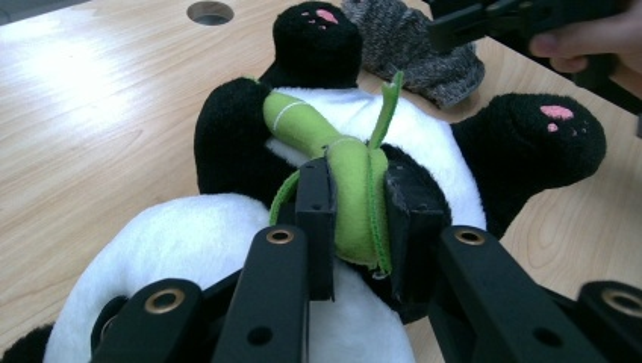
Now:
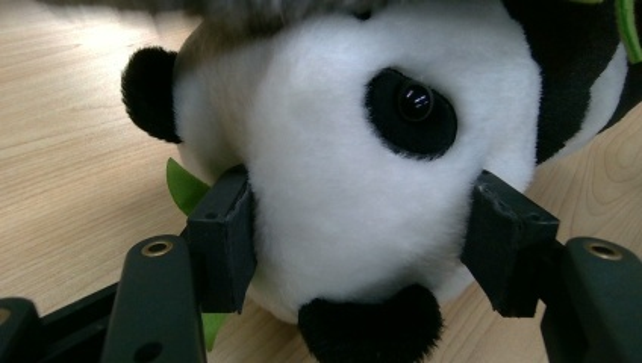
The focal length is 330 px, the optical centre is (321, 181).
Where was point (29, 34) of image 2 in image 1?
out of view
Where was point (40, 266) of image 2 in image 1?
out of view
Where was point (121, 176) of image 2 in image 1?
out of view
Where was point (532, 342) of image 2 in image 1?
out of view
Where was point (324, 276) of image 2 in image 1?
out of view
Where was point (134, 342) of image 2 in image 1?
on the gripper
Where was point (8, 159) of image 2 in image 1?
out of view
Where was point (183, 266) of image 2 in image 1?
on the gripper
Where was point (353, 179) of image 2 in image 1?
out of view
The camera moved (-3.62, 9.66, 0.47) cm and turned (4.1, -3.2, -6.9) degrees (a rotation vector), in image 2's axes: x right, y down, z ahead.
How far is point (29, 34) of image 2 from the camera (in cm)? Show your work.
Same point in image 1: out of view, so can't triangulate
Estimated depth ≈ 20.6 cm
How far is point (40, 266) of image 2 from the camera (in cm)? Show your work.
Same point in image 1: out of view, so can't triangulate
Estimated depth ≈ 12.6 cm
